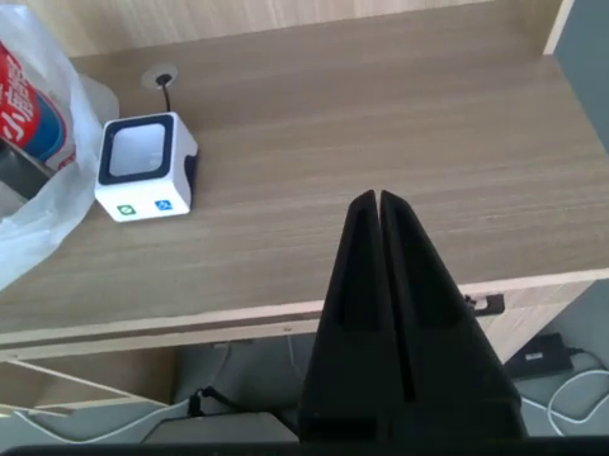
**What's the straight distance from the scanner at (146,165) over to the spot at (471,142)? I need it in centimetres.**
About 38 cm.

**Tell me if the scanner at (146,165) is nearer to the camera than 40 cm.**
No.

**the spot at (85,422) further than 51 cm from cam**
Yes.

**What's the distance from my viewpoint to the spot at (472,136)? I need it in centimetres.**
About 49 cm.

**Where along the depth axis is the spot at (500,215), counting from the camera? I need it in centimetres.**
About 44 cm.

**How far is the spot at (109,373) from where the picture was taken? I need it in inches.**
About 36 in.

